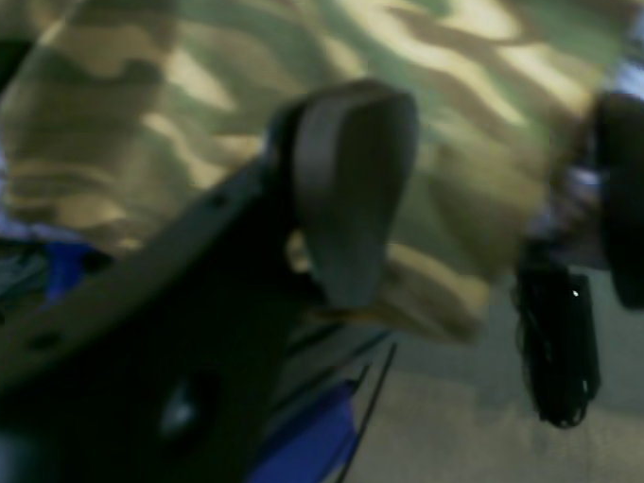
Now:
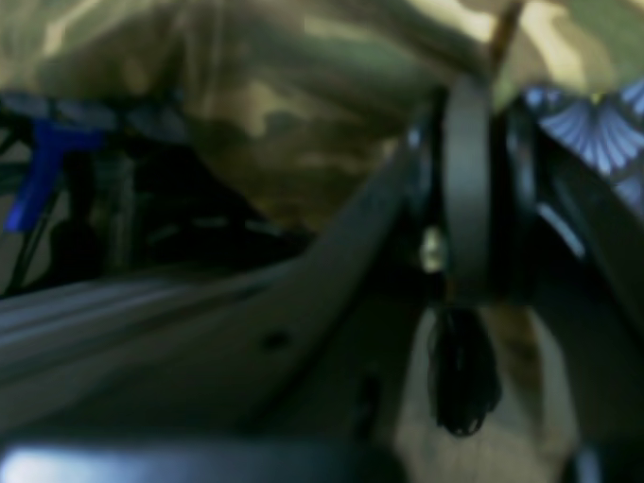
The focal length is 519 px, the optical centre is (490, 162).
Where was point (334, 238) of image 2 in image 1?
on the gripper
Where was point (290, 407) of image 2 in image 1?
on the gripper
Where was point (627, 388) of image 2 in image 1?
on the gripper
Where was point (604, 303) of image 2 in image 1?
on the gripper
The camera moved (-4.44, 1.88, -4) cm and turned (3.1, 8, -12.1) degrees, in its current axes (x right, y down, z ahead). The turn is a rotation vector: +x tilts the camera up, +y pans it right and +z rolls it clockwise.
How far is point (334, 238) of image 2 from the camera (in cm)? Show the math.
Same point in image 1: it moves with the camera, so can't triangulate
Estimated depth ≈ 7.6 cm
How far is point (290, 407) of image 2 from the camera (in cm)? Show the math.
Same point in image 1: it moves with the camera, so can't triangulate
Estimated depth ≈ 5.1 cm
